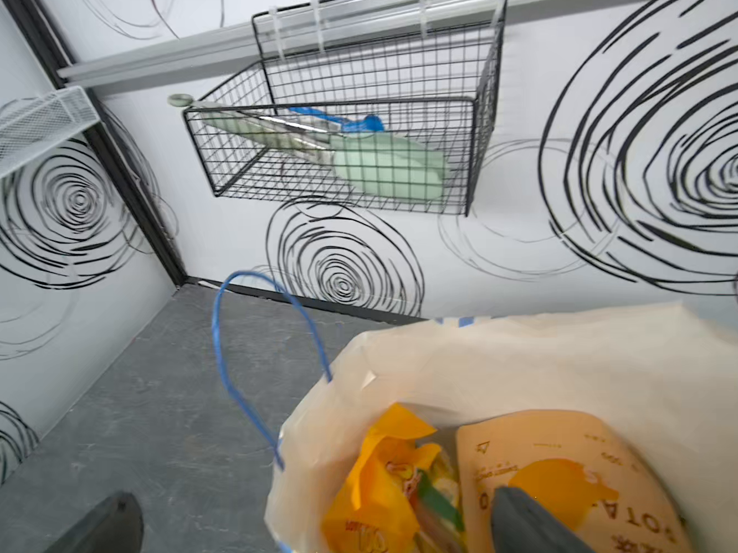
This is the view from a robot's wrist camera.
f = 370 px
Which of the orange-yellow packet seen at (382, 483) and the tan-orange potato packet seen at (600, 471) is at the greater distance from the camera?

tan-orange potato packet

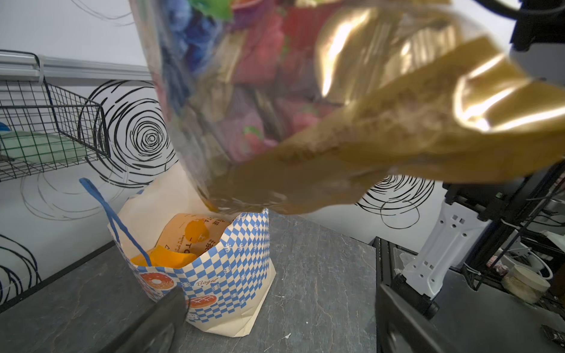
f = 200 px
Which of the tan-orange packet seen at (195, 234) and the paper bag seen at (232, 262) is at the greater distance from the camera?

tan-orange packet

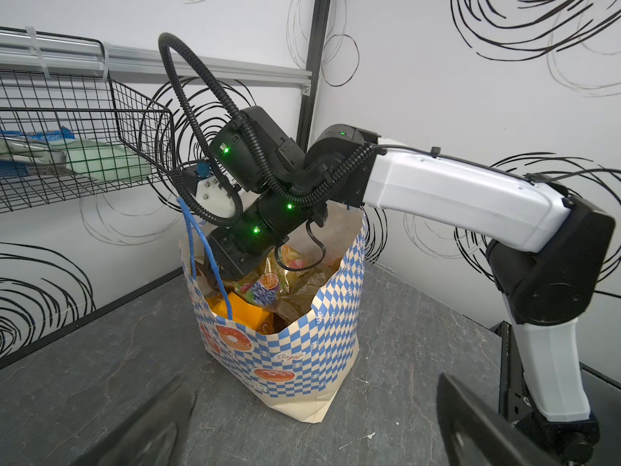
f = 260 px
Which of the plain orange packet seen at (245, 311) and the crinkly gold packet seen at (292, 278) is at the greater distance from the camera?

crinkly gold packet

